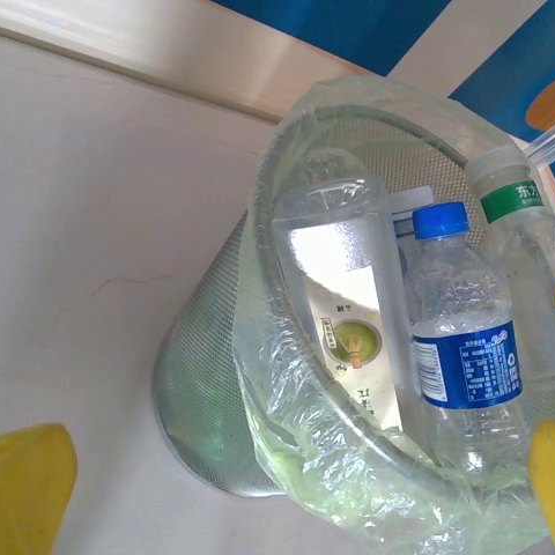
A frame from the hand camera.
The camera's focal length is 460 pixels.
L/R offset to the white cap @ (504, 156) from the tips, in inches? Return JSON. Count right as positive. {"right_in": 5.8}
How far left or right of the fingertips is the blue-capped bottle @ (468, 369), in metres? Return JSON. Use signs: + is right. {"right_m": 0.091}
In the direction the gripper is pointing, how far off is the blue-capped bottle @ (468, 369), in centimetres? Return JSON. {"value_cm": 12.8}
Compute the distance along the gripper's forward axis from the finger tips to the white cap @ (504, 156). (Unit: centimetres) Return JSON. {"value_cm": 25.9}
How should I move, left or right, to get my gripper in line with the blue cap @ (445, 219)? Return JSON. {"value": "right"}
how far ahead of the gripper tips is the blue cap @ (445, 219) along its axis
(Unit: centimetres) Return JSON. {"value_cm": 17.8}
